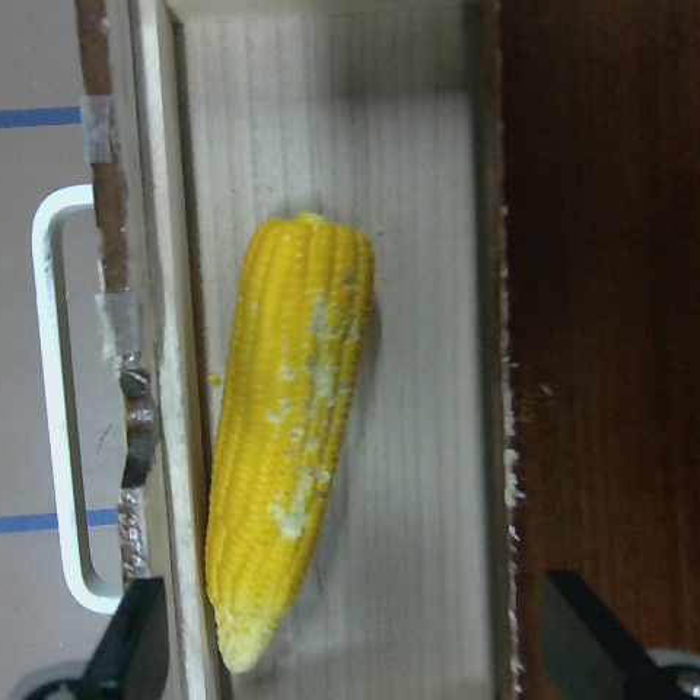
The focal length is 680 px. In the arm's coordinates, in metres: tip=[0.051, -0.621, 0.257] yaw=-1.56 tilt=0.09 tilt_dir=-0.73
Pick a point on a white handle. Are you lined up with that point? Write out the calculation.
White handle: pixel (99, 597)
Going straight down, the gripper lands at: (317, 496)
Gap right in the image ≈ -0.084 m
Gap up in the image ≈ -0.041 m
Image right, in the arm's axes = (cos(yaw), sin(yaw)) = (cos(-1.56), sin(-1.56)) = (0.011, -1.000)
Image up, in the arm's axes = (-sin(yaw), cos(yaw)) = (1.000, 0.011)
Move = gap right × image right + gap up × image up = -0.084 × (0.011, -1.000) + (-0.041) × (1.000, 0.011) = (-0.042, 0.084) m
Goal = tip + move = (0.051, -0.621) + (-0.042, 0.084) = (0.009, -0.537) m
Length of the move = √((-0.042)² + 0.084²) = 0.094 m
Lined up (within 0.02 m)? 0.094 ≥ 0.02, so no
